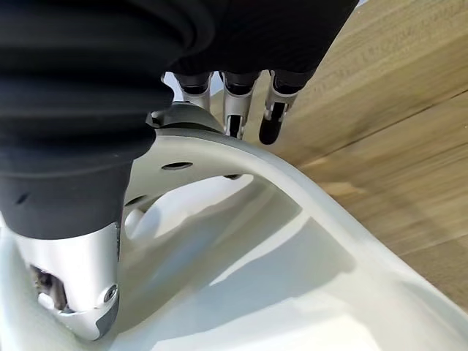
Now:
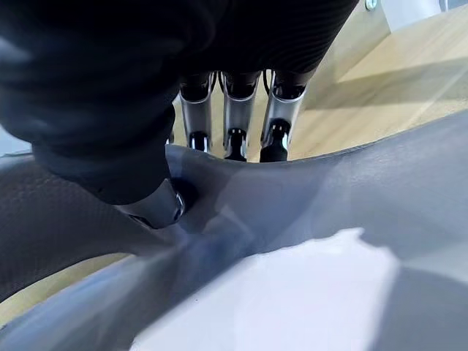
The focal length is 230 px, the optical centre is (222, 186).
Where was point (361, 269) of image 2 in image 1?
out of view
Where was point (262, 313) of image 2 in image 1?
out of view
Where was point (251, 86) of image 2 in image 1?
on the gripper
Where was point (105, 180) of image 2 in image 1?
on the gripper
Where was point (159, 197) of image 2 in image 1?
on the gripper
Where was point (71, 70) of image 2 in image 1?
on the gripper
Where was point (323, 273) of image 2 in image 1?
out of view
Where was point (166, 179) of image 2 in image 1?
on the gripper
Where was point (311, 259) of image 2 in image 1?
out of view
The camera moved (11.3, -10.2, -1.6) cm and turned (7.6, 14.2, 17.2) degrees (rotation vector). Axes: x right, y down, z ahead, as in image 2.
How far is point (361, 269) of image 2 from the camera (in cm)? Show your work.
In image 1: out of view, so can't triangulate
Estimated depth ≈ 9.0 cm
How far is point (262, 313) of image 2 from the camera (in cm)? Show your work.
In image 1: out of view, so can't triangulate
Estimated depth ≈ 9.0 cm
